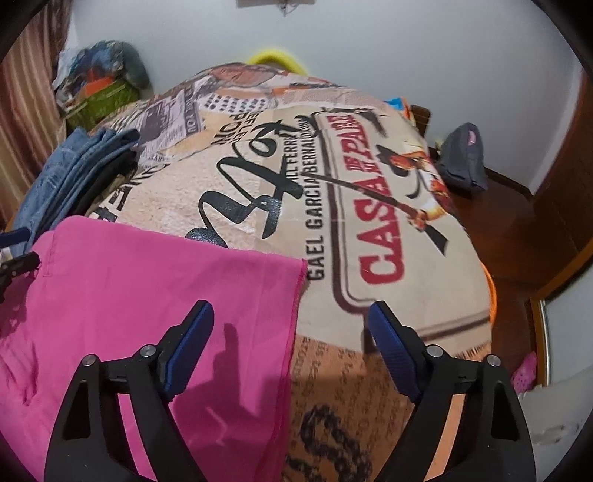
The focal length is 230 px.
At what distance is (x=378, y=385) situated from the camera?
128 mm

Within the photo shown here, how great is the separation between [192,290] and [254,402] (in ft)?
0.277

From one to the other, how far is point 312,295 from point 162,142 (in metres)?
0.383

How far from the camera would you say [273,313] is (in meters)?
0.144

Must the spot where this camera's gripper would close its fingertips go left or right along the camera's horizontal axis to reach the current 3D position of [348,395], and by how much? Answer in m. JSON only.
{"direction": "right", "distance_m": 0.038}

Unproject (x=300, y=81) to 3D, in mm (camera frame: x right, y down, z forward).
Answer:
(22, -349, 393)

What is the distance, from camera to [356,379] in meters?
0.130

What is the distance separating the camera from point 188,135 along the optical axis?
1.133ft

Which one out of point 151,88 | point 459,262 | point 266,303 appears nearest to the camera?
point 266,303

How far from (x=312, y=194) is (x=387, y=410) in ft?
0.581

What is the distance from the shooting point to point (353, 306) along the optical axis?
0.153m

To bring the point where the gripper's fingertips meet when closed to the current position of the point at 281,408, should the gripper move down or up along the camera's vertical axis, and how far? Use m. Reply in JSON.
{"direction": "down", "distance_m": 0.066}

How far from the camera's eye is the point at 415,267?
0.164 meters

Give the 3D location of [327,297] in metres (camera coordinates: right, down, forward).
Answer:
(0.026, 0.036, 0.155)

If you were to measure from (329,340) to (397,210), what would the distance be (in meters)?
0.121

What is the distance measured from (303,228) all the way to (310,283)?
1.64 inches

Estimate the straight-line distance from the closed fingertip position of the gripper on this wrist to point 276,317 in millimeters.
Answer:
20

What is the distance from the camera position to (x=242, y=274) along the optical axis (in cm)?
15.2

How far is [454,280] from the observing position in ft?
0.529

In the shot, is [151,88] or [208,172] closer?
[208,172]

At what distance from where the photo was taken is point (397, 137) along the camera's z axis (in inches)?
10.11

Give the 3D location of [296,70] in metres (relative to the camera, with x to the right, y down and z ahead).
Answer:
(0.036, -0.969, 0.988)

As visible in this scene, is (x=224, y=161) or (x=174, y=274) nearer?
(x=174, y=274)

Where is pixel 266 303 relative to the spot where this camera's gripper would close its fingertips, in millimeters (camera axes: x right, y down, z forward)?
(-16, 1, 17)

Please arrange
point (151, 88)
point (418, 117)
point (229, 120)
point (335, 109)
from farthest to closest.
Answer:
point (151, 88) → point (418, 117) → point (229, 120) → point (335, 109)

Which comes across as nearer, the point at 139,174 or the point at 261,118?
the point at 139,174

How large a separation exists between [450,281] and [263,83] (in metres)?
0.487
